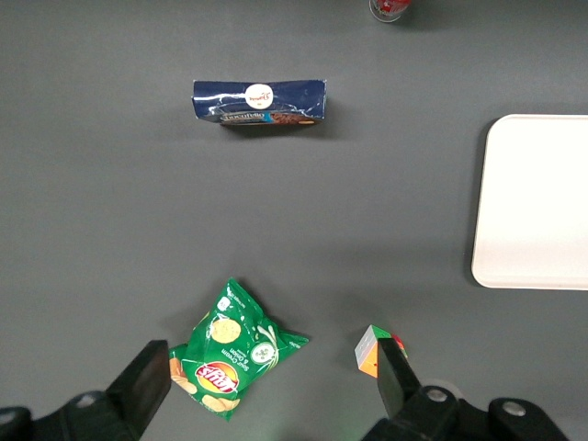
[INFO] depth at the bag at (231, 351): 0.546m.
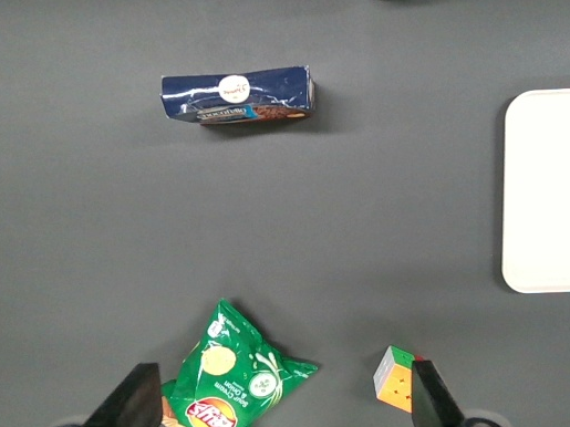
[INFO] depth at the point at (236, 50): 0.555m.
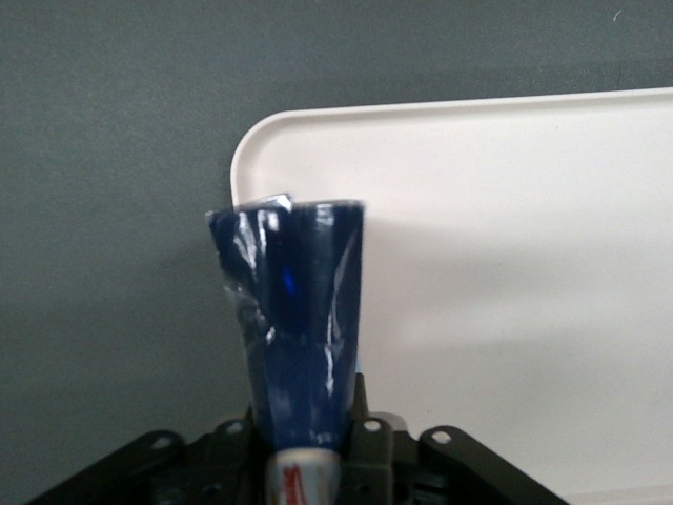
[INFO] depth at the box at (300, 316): 0.117m.
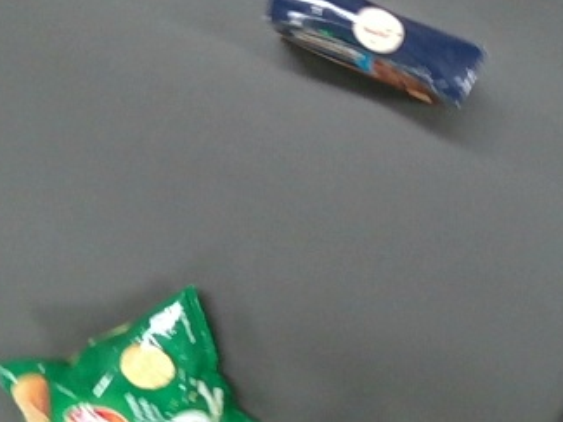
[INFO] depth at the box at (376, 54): 0.472m.
